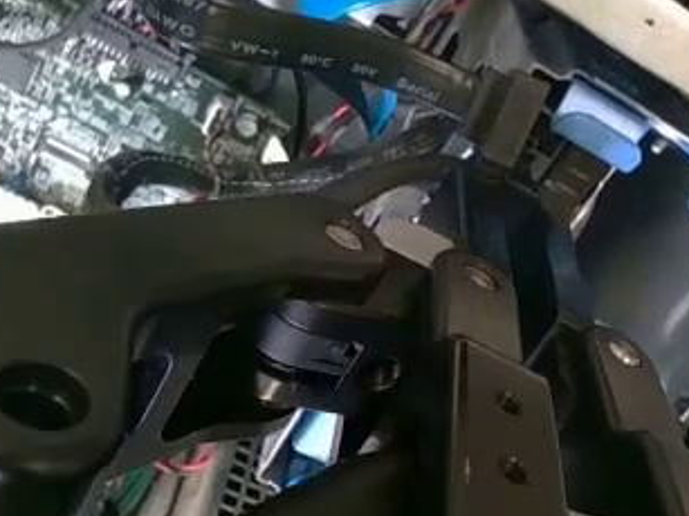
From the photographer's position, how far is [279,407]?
0.366ft

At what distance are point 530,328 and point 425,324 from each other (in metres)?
0.034

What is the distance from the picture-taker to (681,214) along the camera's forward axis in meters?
0.220

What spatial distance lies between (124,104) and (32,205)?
52 millimetres

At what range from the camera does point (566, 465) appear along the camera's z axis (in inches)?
4.56

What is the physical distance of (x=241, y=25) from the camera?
4.48 inches

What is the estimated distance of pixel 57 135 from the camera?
31.5 centimetres

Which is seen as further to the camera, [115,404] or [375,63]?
[375,63]

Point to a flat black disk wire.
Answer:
(268, 34)

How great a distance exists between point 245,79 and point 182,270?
21.4 centimetres

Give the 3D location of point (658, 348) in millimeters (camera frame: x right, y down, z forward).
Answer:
(75, 22, 204)

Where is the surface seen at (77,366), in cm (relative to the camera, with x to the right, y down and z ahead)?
(-2.2, 0.9, 7.8)

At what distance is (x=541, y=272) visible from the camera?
0.145 m

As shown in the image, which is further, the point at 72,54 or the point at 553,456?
the point at 72,54

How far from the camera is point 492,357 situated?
0.330 feet

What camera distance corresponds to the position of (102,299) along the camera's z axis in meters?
0.087

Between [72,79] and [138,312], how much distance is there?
23.7cm
